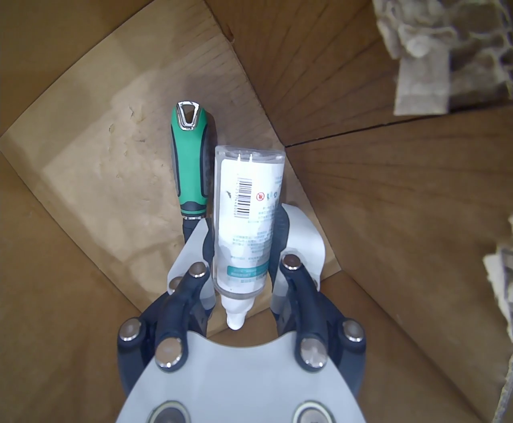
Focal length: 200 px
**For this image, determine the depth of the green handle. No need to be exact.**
0.14 meters.

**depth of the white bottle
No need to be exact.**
0.11 meters.

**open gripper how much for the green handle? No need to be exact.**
0.03 meters.

